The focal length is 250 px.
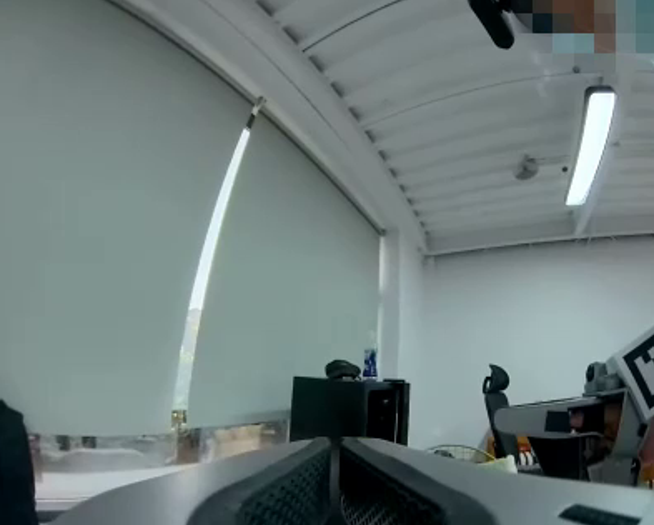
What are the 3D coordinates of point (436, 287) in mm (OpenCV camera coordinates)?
(1442, 296, 3129)

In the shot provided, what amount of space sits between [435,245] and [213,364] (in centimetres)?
307.4

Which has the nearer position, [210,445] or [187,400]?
[187,400]

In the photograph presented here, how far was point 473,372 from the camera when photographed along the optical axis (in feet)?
8.04

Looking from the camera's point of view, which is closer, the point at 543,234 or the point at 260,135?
the point at 260,135

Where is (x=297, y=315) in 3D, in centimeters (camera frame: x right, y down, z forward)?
(-17.9, 31.2, 145.2)

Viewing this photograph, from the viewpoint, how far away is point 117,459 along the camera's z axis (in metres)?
0.82

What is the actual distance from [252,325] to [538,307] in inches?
120.70

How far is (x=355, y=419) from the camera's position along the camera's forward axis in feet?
2.57

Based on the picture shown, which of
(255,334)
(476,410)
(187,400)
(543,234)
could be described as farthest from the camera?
(543,234)

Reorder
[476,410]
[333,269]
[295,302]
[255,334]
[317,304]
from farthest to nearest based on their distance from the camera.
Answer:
[476,410] → [333,269] → [317,304] → [295,302] → [255,334]

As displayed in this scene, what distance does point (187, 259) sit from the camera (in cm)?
99.8

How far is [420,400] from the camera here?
2.54 metres

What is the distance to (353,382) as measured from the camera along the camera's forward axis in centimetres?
84.5

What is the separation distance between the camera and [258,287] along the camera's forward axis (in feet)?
4.16

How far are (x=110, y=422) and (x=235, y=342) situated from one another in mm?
613

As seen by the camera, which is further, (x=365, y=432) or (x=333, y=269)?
(x=333, y=269)

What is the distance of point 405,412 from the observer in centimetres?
100.5

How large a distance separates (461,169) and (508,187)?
579 mm

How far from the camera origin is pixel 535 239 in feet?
8.36

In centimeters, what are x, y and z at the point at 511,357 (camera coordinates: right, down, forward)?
(210.4, 99.3, 230.4)

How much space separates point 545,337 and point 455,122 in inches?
95.20

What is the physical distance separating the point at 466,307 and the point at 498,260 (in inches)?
29.10
